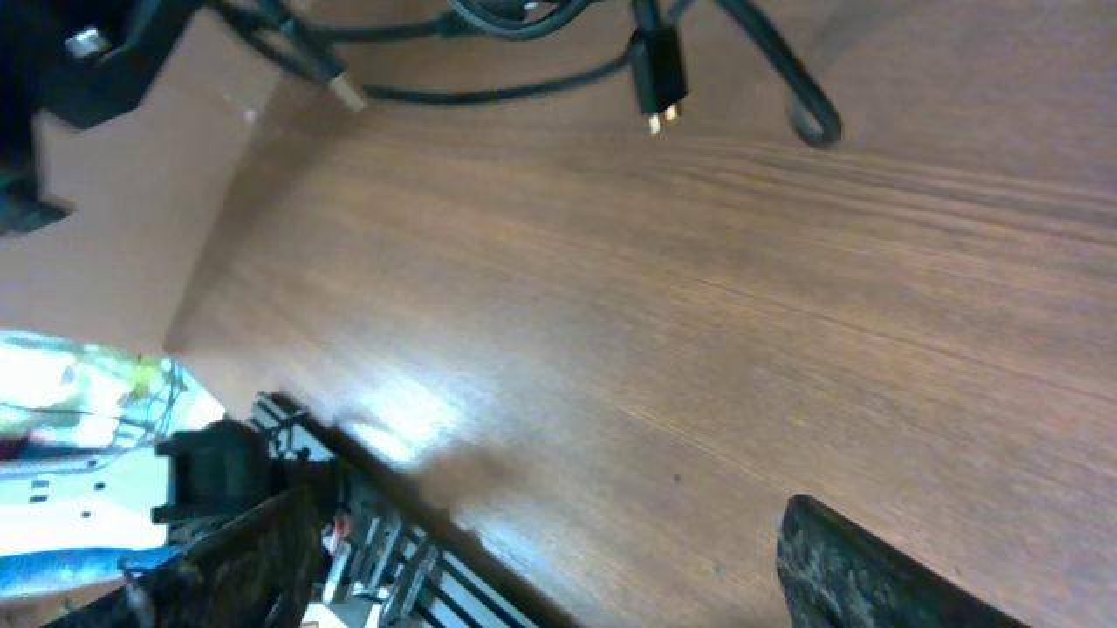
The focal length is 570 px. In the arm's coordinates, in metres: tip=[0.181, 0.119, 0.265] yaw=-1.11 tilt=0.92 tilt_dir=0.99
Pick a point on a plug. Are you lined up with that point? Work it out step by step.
Plug: at (653, 46)
Spot straight below the gripper: (833, 512)
Offset right in the picture ≈ 0.011 m (measured parallel to the ground, though from here the point appears left of the landing spot)
Offset up in the picture ≈ 0.121 m
Picture right, in the arm's axes = (cos(yaw), sin(yaw)) = (cos(-1.11), sin(-1.11)) = (0.445, -0.896)
Picture up, in the arm's axes = (-sin(yaw), cos(yaw)) = (0.896, 0.445)
Move = offset right × picture right + offset up × picture up = 0.011 × (0.445, -0.896) + 0.121 × (0.896, 0.445) = (0.113, 0.044) m
Target = tip + move = (0.181, 0.119) + (0.113, 0.044) = (0.294, 0.163) m
Length of the move = √(0.113² + 0.044²) = 0.121 m
Lined up (within 0.02 m)? 0.121 ≥ 0.02, so no
